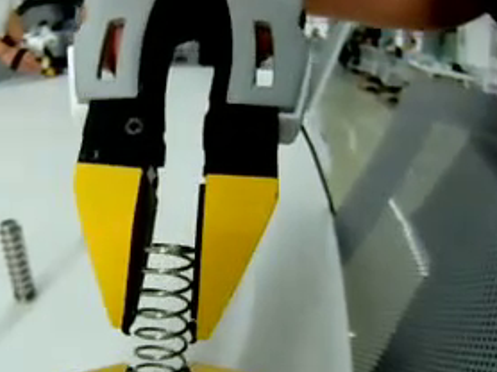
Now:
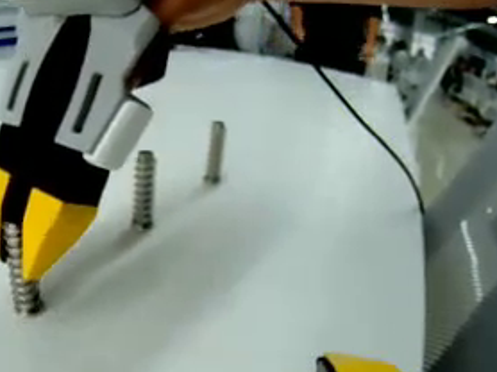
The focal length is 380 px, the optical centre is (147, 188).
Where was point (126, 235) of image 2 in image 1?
[12, 310]
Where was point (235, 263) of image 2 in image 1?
hidden
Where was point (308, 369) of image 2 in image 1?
out of view
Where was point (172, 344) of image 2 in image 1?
out of view
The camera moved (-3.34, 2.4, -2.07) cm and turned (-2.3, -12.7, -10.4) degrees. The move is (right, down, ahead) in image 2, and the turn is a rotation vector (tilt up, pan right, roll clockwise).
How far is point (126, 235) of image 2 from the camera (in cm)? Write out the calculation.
Same point in image 1: (12, 310)
Lens distortion: too large to triangulate
Depth ≈ 27.2 cm
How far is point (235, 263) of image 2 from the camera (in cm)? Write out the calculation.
Same point in image 1: hidden, so can't triangulate
Depth ≈ 24.7 cm
